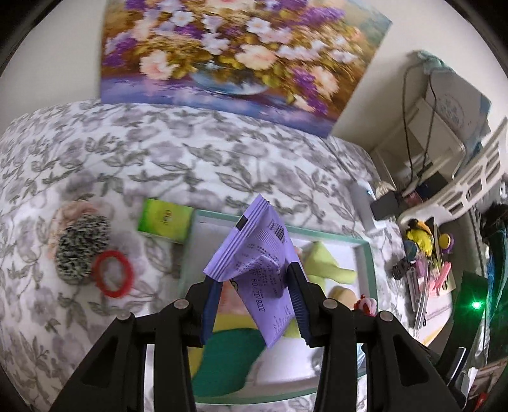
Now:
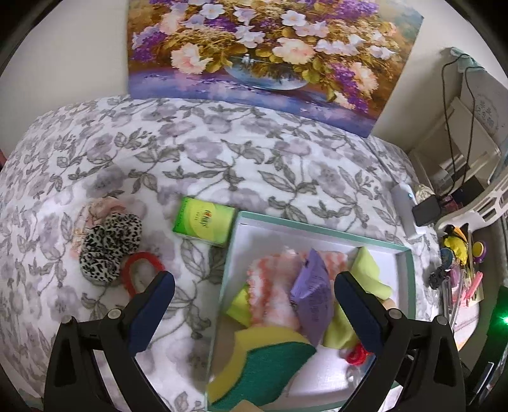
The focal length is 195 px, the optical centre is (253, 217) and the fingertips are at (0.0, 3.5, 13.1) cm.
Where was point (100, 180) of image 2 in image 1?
[72, 183]
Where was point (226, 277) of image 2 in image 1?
[185, 272]
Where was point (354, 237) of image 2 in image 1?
[309, 232]
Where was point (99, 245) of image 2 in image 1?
[72, 245]
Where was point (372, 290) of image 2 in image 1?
[329, 282]
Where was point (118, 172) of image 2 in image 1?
[88, 176]
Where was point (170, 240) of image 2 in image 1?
[136, 239]
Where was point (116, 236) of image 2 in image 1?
[87, 236]
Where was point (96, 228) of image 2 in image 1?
[68, 229]
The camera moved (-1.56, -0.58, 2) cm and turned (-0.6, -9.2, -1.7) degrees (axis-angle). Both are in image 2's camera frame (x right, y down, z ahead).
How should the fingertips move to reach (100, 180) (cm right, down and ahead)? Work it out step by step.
Match in image 1: (72, 183)
Lens distortion: too large to triangulate
Estimated depth ~ 22.8 cm
Right of the camera ~ -23.4 cm
Down from the camera ~ -5.8 cm
Offset = (right, down, depth) - fingertips = (-23.4, -5.8, 22.8) - (0.0, 3.5, 13.1) = (-23.4, -9.3, 9.7) cm
Would closing now pinch that exact spot? no
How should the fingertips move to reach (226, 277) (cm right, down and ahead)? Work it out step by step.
Match in image 1: (185, 272)
Lens distortion: small
Without the rotation = (185, 272) rotated by (0.6, 9.2, 1.7) degrees = (217, 266)
Parallax in y = 266 - 277 = -11 px
Pixels from centre = 266 - 217 = 49 px
Depth = (focal length * move down - pixels from centre * move ahead) / parallax = (195 * (-0.58) - 49 * 2) / (-11) = (-113.1 - 98) / (-11) = -211.1 / (-11) = 19.2 cm
Right of the camera ~ -2.7 cm
Down from the camera ~ 6.2 cm
Offset = (right, down, depth) - fingertips = (-2.7, 6.2, 19.2) - (0.0, 3.5, 13.1) = (-2.7, 2.7, 6.1) cm
Would closing now pinch that exact spot? no
